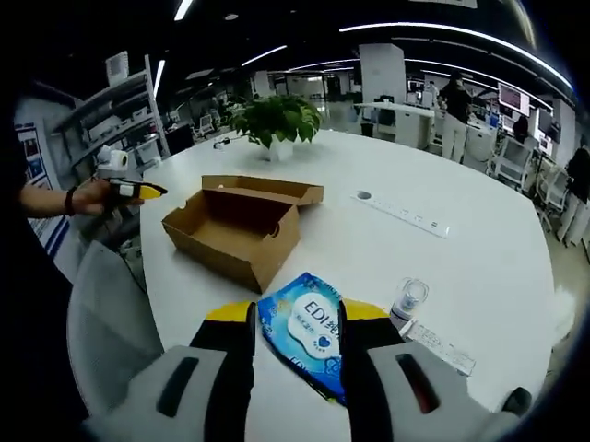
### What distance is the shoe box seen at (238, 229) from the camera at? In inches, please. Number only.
18.3

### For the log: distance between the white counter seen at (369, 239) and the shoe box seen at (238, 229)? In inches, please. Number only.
12.1

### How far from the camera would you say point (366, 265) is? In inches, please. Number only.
13.3

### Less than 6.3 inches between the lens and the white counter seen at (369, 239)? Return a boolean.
False

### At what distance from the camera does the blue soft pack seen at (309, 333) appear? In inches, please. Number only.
8.7

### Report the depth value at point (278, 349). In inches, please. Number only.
8.4

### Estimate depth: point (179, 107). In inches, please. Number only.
176.1

